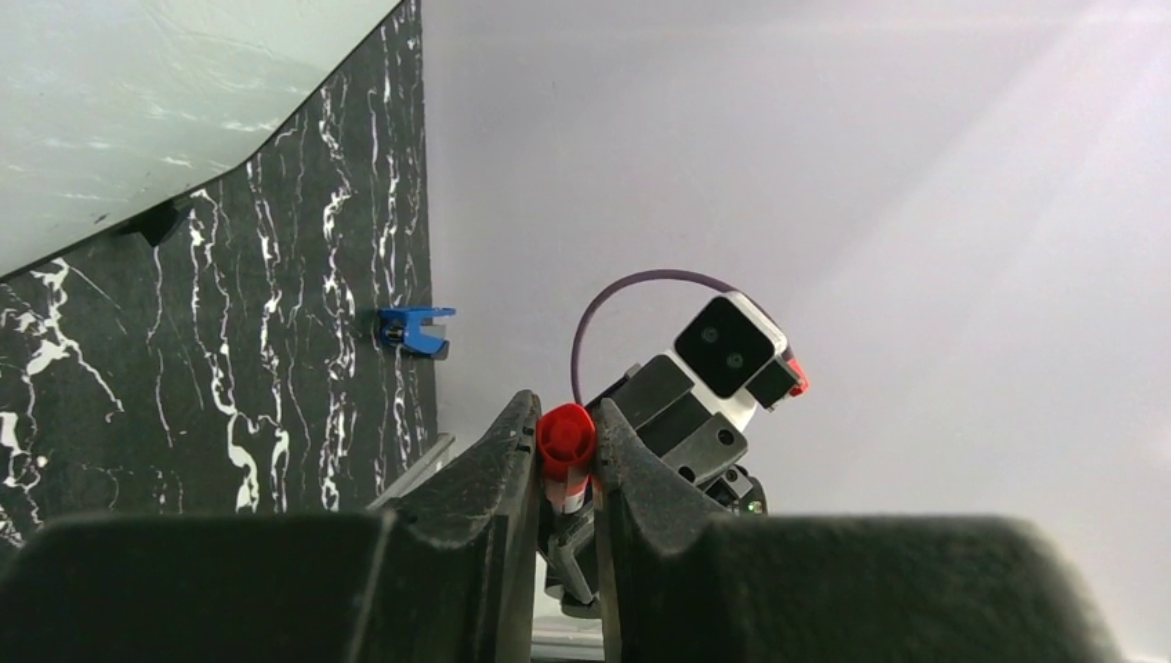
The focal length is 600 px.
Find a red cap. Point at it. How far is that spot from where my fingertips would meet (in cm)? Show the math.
Where the fingertips would meet: at (565, 408), depth ≈ 14.9 cm
Red cap: at (566, 435), depth ≈ 11.7 cm
Ahead = object depth - fingertip depth = 11.7 - 14.9 = -3.2 cm
Right of the fingertips ≈ 0.1 cm
Down from the fingertips ≈ 0.2 cm
Total distance = sqrt(ahead^2 + right^2 + down^2) = sqrt((-3.2)^2 + 0.1^2 + 0.2^2) = 3.2 cm
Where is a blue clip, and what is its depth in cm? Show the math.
Position in the image: (401, 332)
Opposite edges: (414, 353), (416, 307)
Size in pixels = sqrt((416 - 414)^2 + (353 - 307)^2) = 46 px
Actual size ≈ 4.8 cm
Distance = focal length * actual size / size in pixels = 600 * 4.8 / 46 = 62.6 cm
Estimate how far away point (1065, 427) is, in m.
0.71
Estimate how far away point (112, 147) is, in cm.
17.7
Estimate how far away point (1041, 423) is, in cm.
71.4
